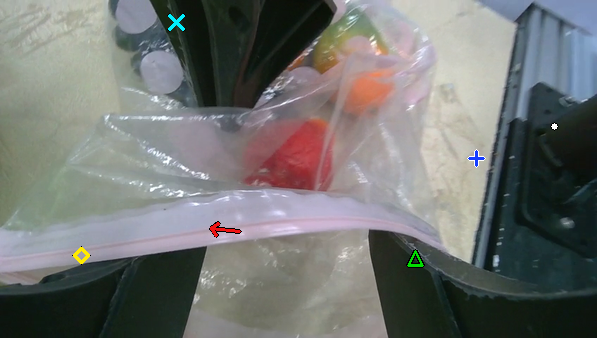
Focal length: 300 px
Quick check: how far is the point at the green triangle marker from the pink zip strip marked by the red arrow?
6.1 centimetres

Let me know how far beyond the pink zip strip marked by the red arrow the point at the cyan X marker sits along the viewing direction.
2.5 centimetres

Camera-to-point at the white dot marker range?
29.0 centimetres

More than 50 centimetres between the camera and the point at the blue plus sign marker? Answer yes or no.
No

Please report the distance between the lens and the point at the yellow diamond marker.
8.6 centimetres

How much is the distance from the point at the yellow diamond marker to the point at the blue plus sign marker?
30.3 centimetres

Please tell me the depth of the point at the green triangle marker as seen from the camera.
9.0 centimetres

